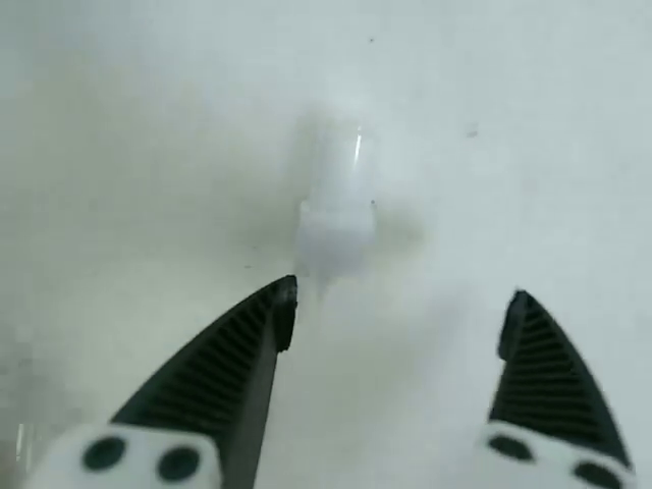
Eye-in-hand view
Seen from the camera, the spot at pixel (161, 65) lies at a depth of 12.9 centimeters.
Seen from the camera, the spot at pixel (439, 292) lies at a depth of 15.8 centimeters.
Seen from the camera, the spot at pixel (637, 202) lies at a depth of 14.0 centimeters.
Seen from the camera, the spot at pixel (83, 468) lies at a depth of 6.9 centimeters.
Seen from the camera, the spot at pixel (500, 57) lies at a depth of 12.4 centimeters.
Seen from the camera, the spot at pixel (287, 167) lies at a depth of 14.0 centimeters.
